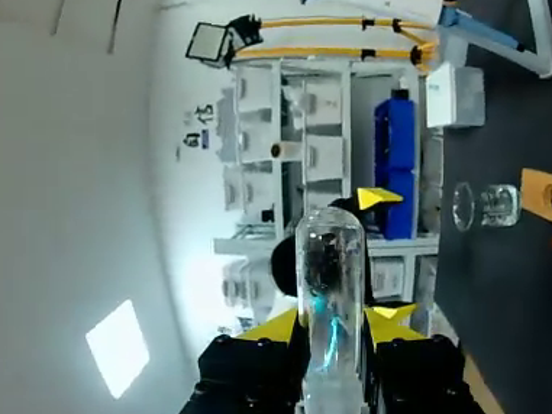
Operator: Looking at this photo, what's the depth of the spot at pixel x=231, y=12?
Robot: Approx. 86.0 inches
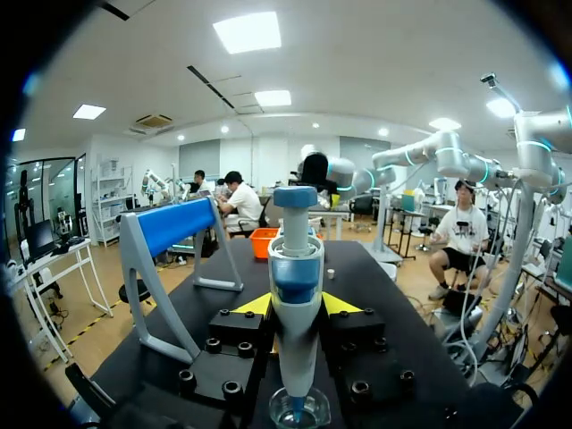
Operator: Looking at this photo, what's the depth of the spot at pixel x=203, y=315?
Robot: Approx. 15.1 inches
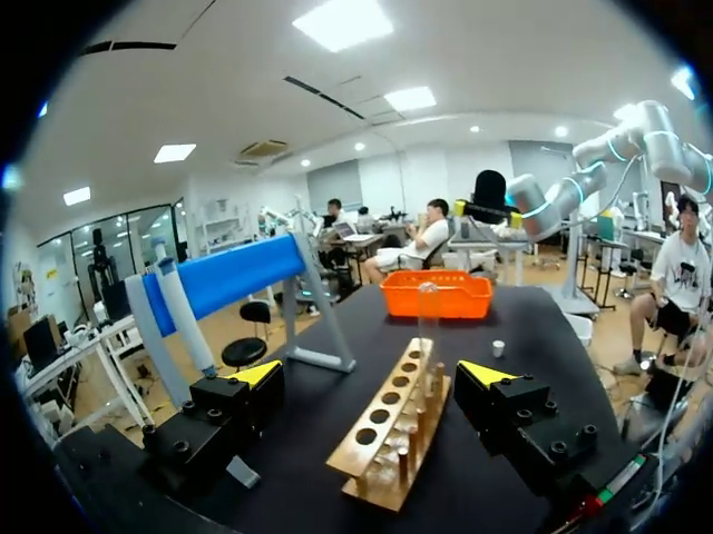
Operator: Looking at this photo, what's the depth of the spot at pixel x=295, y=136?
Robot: Approx. 132.8 inches
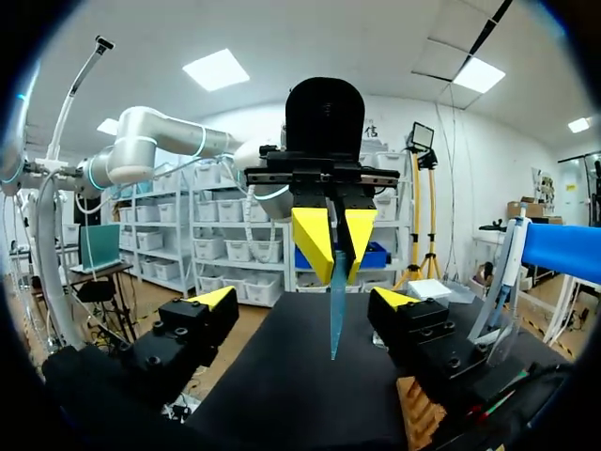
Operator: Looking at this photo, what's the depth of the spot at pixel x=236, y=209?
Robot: Approx. 76.8 inches
